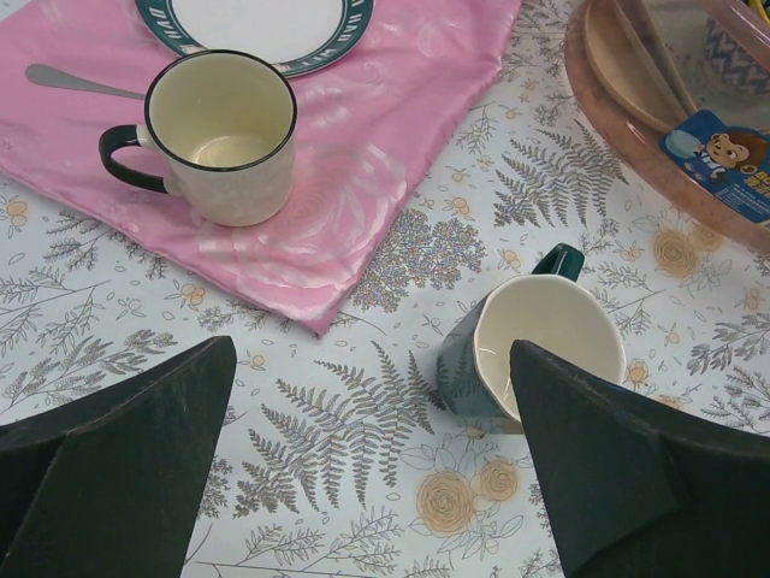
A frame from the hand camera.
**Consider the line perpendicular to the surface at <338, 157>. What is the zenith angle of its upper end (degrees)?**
21

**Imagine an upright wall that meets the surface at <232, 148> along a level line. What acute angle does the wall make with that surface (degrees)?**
79

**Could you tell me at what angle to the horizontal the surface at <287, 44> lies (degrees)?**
2

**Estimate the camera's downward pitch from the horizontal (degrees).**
69

